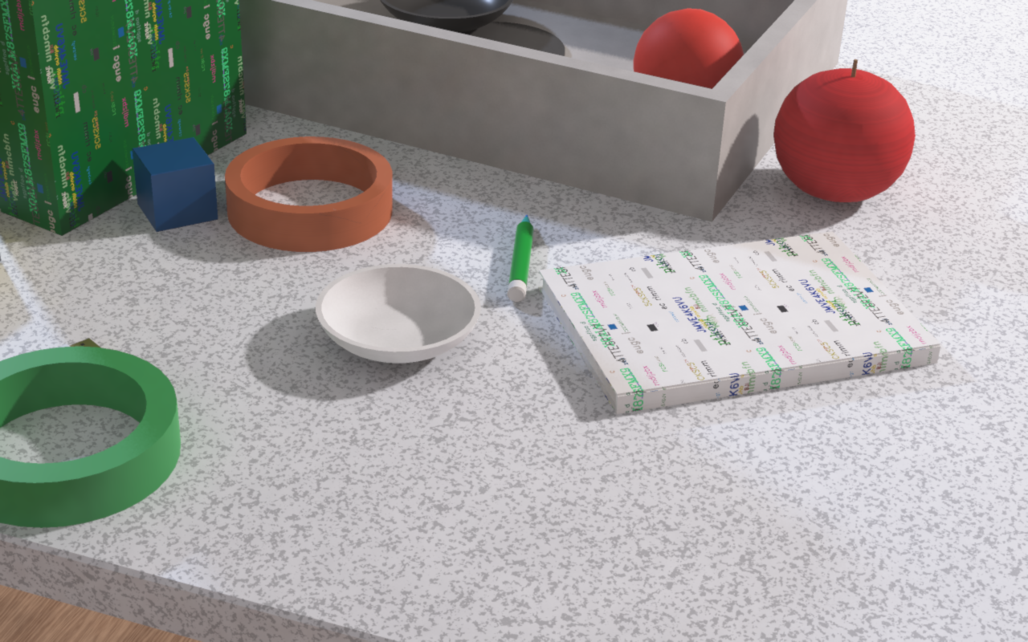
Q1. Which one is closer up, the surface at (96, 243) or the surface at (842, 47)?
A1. surface at (96, 243)

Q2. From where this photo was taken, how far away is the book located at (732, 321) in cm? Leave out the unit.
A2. 82.3

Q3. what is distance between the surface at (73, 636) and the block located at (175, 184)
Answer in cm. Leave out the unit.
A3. 121.0

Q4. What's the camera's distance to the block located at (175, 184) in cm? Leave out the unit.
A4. 89.0

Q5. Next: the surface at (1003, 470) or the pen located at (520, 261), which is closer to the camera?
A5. surface at (1003, 470)

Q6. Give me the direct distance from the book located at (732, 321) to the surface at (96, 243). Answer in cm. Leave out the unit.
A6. 34.6

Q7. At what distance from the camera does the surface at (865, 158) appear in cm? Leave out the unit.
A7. 91.3

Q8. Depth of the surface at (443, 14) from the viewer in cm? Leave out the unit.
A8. 115.3

